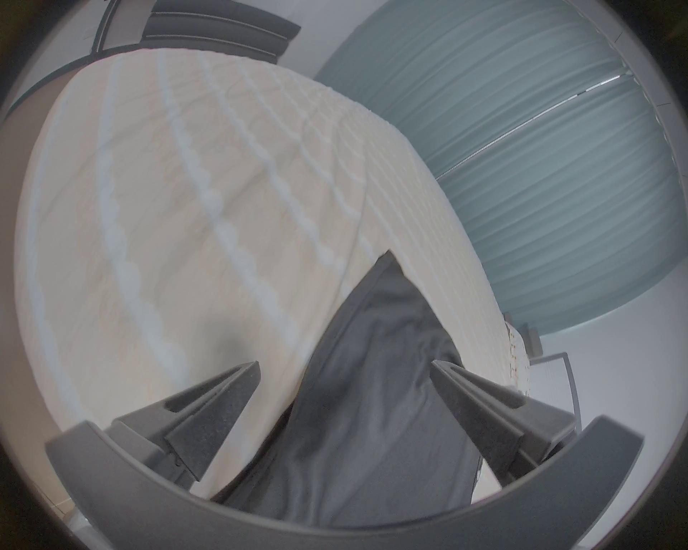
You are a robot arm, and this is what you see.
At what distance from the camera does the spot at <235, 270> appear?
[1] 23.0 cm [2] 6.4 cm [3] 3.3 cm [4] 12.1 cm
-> 4
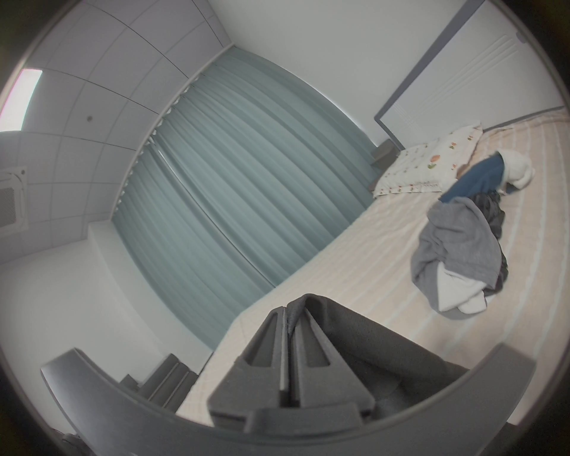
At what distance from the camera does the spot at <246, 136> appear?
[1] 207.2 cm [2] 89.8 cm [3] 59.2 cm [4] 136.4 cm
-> 4
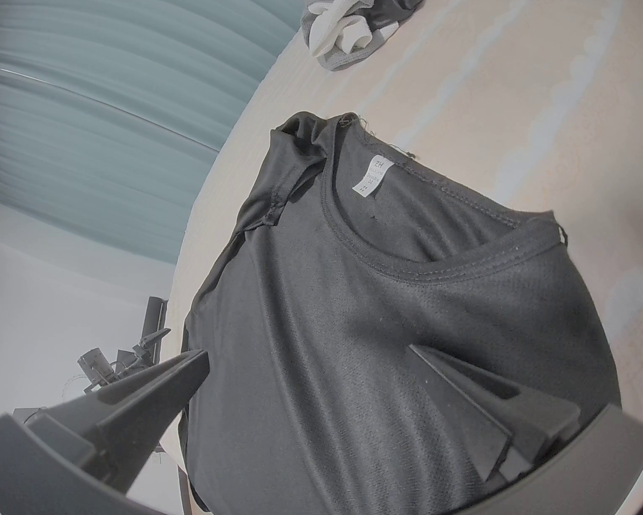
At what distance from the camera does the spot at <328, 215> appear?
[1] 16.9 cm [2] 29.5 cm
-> 1
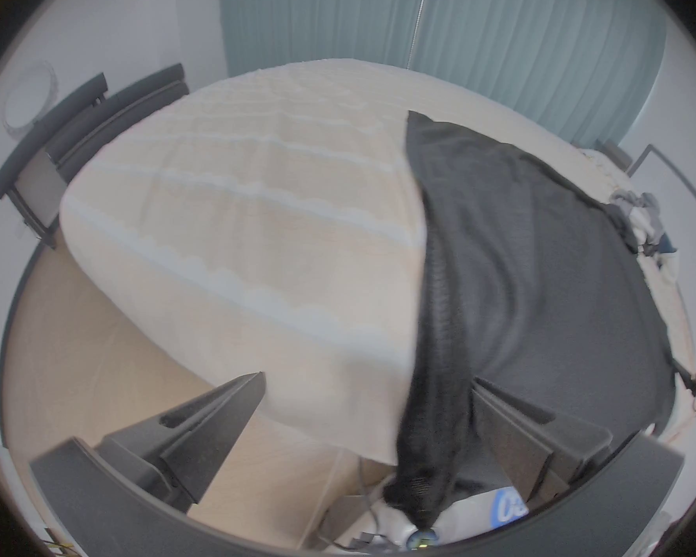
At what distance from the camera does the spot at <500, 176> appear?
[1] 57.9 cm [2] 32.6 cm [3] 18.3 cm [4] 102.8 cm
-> 3
